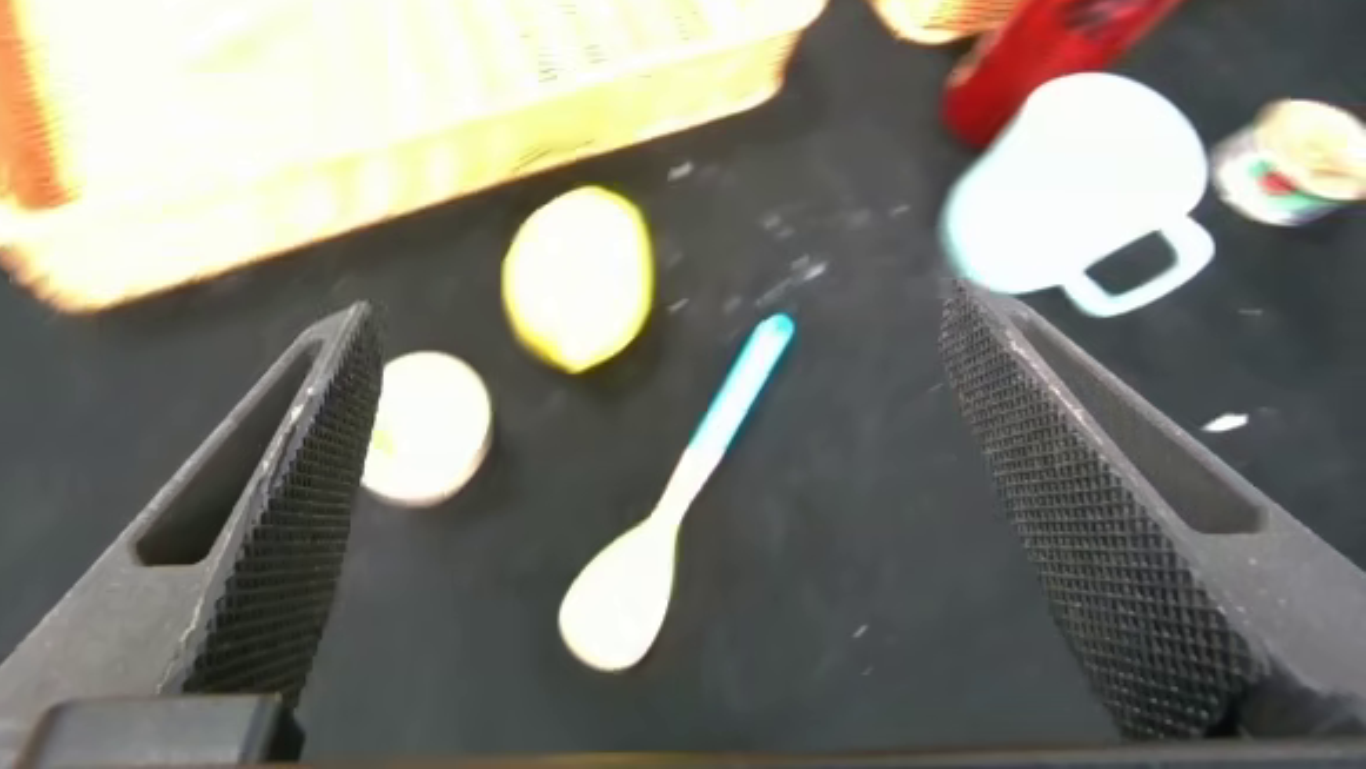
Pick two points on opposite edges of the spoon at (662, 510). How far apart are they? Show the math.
Actual span ≈ 18.0 cm
Opposite edges: (586, 664), (754, 327)
Span in the image = √((754 − 586)² + (664 − 327)²) = 377 px
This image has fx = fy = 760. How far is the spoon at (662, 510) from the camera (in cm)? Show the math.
Distance from the camera = focal length × actual span / span in the image = 760 × 18.0 / 377 = 36.3 cm
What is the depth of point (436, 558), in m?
0.335
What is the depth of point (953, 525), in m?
0.365
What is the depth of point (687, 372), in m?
0.379
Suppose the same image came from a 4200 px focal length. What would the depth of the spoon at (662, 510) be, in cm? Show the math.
Distance from the camera = focal length × actual span / span in the image = 4200 × 18.0 / 377 = 200.5 cm
